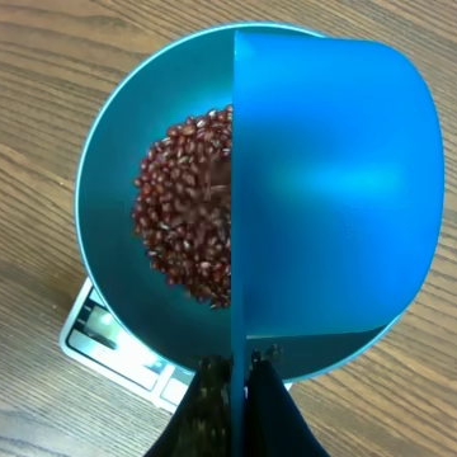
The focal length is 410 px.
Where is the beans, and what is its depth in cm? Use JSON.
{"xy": [183, 208], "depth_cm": 22.9}
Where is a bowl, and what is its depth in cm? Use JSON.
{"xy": [105, 140], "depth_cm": 19.5}
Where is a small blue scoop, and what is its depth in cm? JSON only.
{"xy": [339, 191], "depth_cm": 8.8}
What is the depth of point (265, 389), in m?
0.07
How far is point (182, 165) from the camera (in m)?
0.23
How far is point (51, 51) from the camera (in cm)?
28.8
